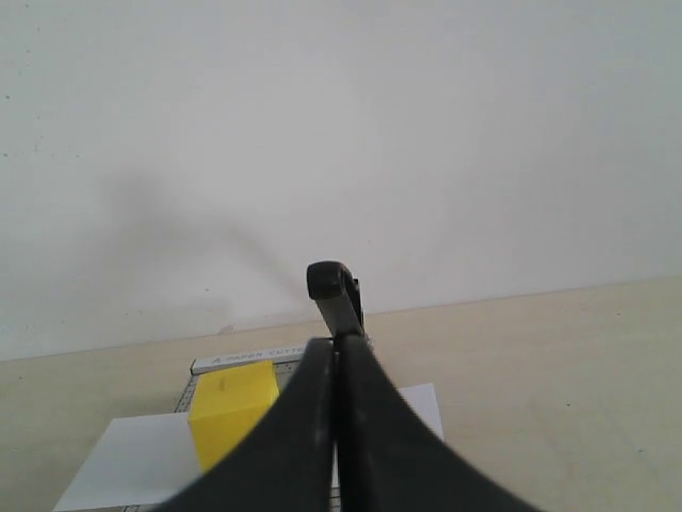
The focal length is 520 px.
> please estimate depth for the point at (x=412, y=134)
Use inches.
Approximately 23.9 in.
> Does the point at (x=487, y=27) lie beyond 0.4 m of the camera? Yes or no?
yes
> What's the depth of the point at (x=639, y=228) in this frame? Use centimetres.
Close to 63.2 cm.
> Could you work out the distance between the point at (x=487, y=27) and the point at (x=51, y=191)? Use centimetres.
It's about 55.0 cm.
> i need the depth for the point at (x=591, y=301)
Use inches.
24.7 in.
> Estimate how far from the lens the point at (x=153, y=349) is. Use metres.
Estimated at 0.703 m.
